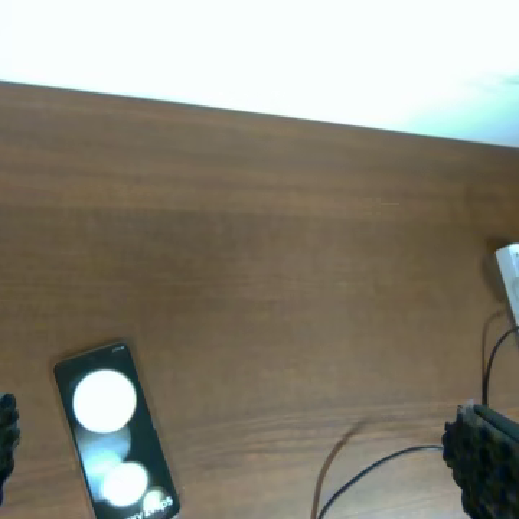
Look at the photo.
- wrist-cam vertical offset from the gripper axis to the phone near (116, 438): down: 26.0 centimetres
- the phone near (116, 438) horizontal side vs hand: left
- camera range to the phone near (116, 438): 42.4 centimetres
